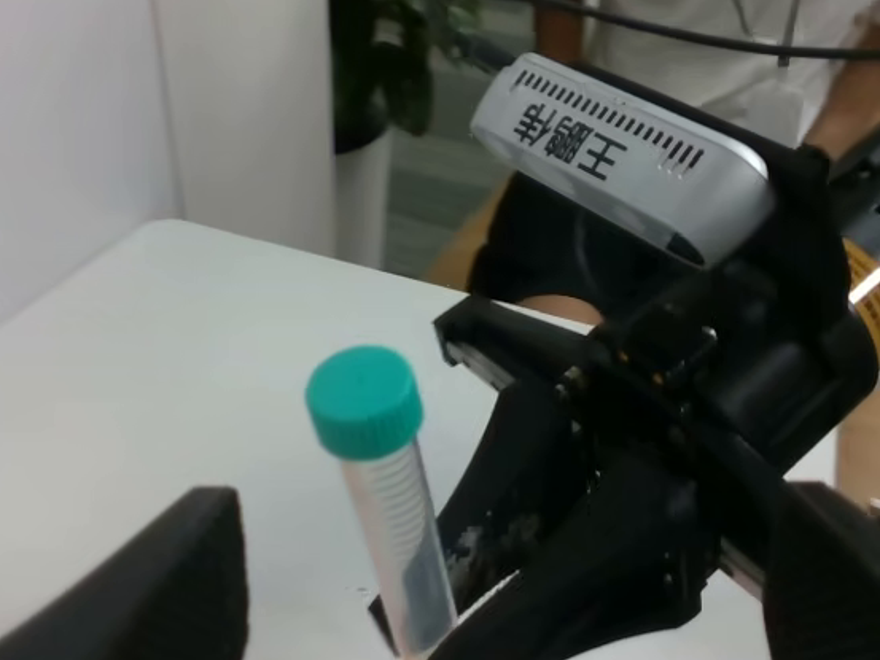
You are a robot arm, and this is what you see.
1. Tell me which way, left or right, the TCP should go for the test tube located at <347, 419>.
left
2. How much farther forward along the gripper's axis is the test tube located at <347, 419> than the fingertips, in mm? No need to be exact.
34 millimetres
